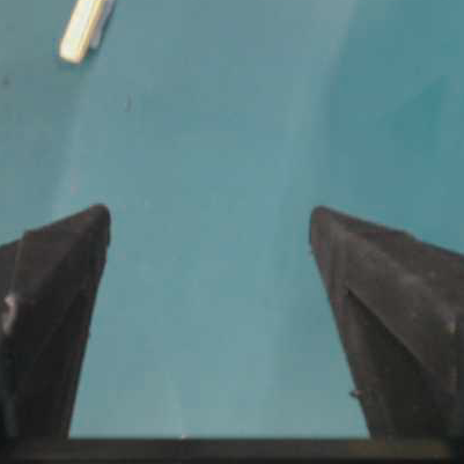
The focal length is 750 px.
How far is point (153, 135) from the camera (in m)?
0.248
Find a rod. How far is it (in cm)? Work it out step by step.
Position in the image: (86, 21)
Edge pixels: (71, 17), (104, 30)
Apparent size = sqrt((104 - 71)^2 + (30 - 17)^2) = 35 px
Physical size ≈ 1.2 cm
Distance from the camera = focal length * physical size / apparent size = 750 * 1.2 / 35 = 25.7 cm
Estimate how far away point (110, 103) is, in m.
0.248
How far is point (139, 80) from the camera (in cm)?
24.9
